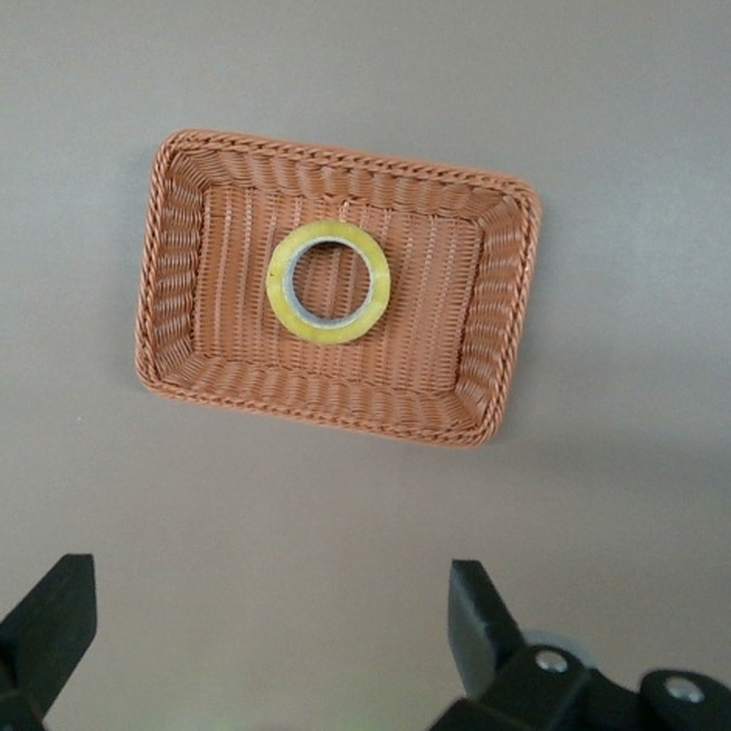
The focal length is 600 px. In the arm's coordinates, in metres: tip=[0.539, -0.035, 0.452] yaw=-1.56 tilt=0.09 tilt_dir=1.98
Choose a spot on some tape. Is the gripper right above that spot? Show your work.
Tape: at (298, 320)
Where the gripper would land: (338, 372)
Gap right in the picture ≈ -0.034 m
Gap up in the picture ≈ 0.054 m
Picture right, in the arm's axes = (cos(yaw), sin(yaw)) = (cos(-1.56), sin(-1.56)) = (0.011, -1.000)
Picture up, in the arm's axes = (-sin(yaw), cos(yaw)) = (1.000, 0.011)
Move = gap right * picture right + gap up * picture up = -0.034 * (0.011, -1.000) + 0.054 * (1.000, 0.011) = (0.054, 0.035) m
Target = tip + move = (0.539, -0.035) + (0.054, 0.035) = (0.593, 0.000) m
Distance to move = sqrt(0.054^2 + 0.035^2) = 0.064 m
Lined up (within 0.02 m)? 0.064 >= 0.02, so no
